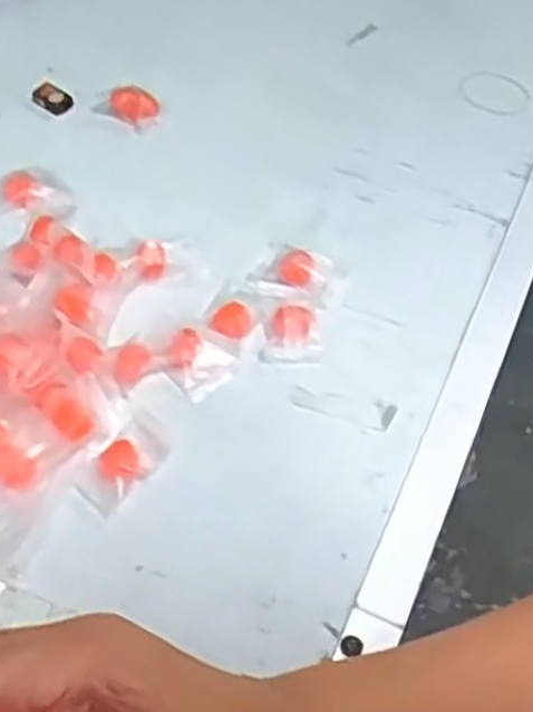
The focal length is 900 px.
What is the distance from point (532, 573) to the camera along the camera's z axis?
1.126 metres

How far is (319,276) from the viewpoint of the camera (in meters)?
0.520

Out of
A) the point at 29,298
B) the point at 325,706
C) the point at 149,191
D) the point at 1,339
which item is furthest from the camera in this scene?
the point at 149,191

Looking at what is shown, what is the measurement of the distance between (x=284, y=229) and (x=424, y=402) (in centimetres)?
15.4

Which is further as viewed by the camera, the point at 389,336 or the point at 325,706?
the point at 389,336

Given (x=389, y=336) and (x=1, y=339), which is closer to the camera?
(x=1, y=339)

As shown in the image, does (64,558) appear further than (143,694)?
Yes

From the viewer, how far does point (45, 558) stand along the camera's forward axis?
41.1 cm

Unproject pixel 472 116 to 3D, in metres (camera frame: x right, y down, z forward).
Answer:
(0.146, -0.169, 0.645)

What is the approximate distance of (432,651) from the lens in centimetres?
33.2

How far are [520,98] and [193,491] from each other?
0.413m

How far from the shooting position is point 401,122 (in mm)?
630

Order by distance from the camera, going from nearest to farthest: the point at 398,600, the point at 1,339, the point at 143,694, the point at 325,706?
the point at 143,694 < the point at 325,706 < the point at 398,600 < the point at 1,339

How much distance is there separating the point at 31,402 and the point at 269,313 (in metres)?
0.141

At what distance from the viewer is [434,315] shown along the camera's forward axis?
1.736 ft

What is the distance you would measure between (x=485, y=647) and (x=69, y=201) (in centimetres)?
36.9

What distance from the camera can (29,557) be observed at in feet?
1.349

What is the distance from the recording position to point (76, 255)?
502 mm

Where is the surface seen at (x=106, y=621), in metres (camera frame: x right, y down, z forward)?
(-0.050, 0.084, 0.278)

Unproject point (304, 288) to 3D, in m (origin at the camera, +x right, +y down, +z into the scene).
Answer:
(0.022, -0.038, 0.517)

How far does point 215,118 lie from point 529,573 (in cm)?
75.4

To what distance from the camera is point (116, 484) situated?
1.432ft

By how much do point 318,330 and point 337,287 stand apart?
0.121 feet
